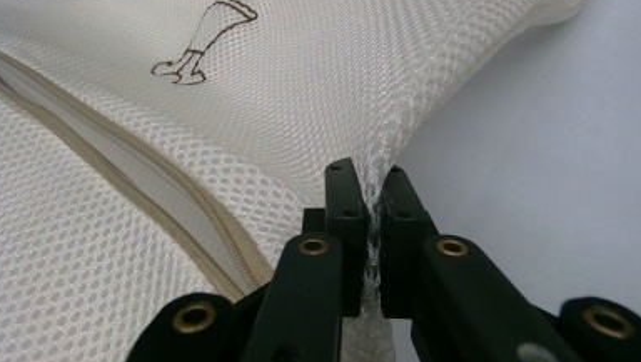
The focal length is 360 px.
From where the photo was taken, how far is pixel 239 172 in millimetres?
119

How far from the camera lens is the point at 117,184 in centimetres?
15.6

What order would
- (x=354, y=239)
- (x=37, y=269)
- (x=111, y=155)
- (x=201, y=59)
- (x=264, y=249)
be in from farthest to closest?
(x=201, y=59), (x=111, y=155), (x=37, y=269), (x=264, y=249), (x=354, y=239)

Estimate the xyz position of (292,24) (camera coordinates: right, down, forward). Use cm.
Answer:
(-1.6, -9.2, 21.2)

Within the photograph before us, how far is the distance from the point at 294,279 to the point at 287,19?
0.626 feet

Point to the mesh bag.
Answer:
(328, 69)

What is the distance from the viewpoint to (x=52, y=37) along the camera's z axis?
0.838 feet

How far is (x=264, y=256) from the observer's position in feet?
0.33

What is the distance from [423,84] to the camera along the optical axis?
0.334ft

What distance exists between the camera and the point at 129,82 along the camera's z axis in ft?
0.73

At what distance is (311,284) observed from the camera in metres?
0.06

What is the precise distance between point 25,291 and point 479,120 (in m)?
0.20

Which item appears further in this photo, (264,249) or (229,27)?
(229,27)

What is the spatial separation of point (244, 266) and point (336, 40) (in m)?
0.13

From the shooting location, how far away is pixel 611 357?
0.153ft

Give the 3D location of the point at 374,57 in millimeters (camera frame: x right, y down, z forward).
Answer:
(26, -59, 171)

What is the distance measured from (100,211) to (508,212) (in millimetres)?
170

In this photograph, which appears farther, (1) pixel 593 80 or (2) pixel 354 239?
(1) pixel 593 80
